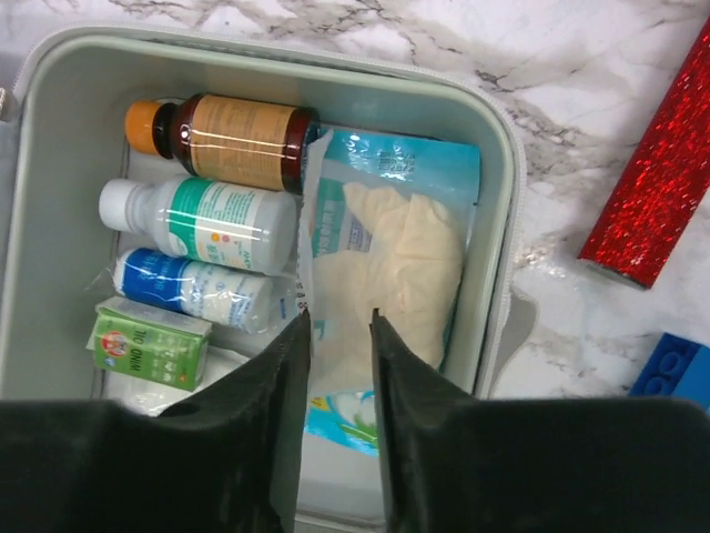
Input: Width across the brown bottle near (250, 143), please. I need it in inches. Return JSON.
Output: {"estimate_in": 1.6}
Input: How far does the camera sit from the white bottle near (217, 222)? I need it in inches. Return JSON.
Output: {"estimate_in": 8.5}
